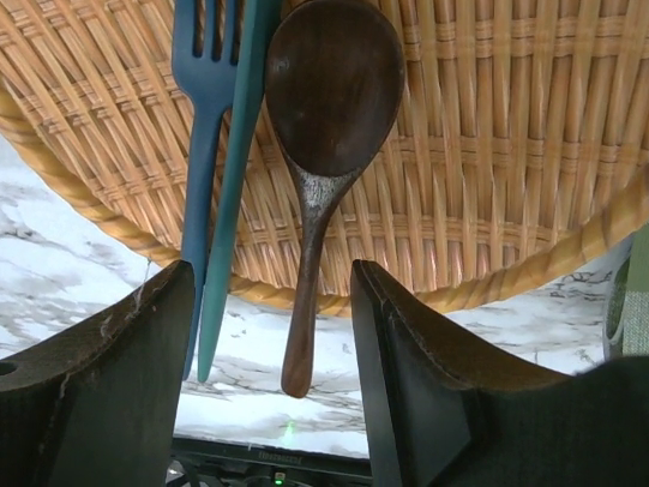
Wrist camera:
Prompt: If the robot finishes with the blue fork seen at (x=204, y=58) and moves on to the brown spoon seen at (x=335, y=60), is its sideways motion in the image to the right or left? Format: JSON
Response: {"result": "right"}

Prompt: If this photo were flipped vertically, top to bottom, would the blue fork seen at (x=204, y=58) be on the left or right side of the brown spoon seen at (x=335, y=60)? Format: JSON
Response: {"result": "left"}

